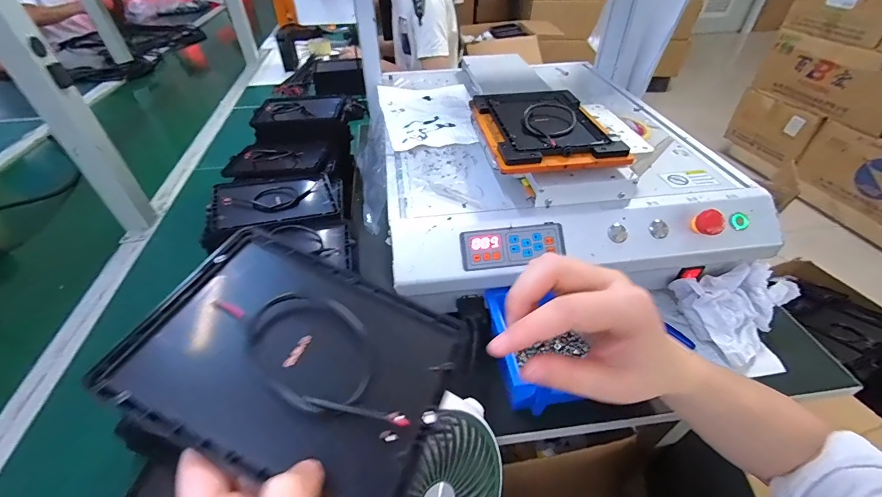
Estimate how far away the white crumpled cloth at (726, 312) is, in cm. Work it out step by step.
Endpoints: (668, 288), (799, 288)
Actual span ≈ 15.9 cm
Span in the image = 799 − 668 = 131 px
Focal length ≈ 370 px
Distance = focal length × actual span / span in the image = 370 × 15.9 / 131 = 44.9 cm
